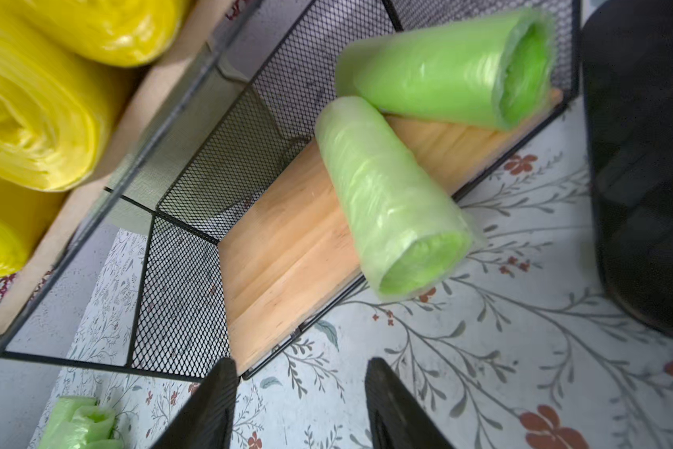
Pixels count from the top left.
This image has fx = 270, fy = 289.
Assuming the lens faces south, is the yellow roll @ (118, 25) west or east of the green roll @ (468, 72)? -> east
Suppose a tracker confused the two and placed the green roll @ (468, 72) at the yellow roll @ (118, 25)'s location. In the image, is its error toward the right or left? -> left
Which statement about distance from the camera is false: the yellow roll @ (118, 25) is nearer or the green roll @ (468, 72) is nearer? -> the green roll is nearer
